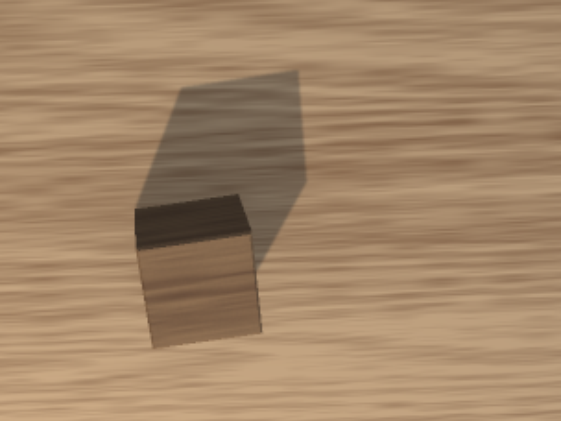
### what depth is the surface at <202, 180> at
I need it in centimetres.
23.2

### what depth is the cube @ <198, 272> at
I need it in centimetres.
20.9

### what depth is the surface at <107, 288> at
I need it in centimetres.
23.8

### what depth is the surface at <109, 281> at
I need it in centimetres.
23.7

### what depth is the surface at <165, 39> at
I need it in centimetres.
21.7

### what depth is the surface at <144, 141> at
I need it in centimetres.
22.5

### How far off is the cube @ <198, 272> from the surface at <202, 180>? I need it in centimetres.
3.3

